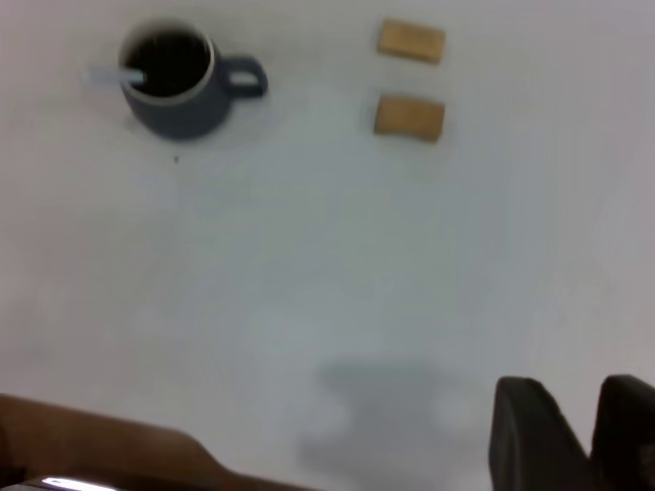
Weighing the cup located at (173, 107) against point (279, 62) for camera distance, the nearer is the cup located at (173, 107).
The z-distance from the camera to point (441, 332) is 56.4 centimeters.
Point (177, 351) is at a depth of 55.2 centimeters.
From the viewpoint of this photo, point (480, 416) is 55.1 centimeters away.
From where the picture was taken, point (347, 94) is about 60.4 centimeters away.
Relative to the camera, point (437, 67) sits at a depth of 61.3 centimeters.
The distance between the camera and point (413, 104) comes out to 57.6 centimeters.
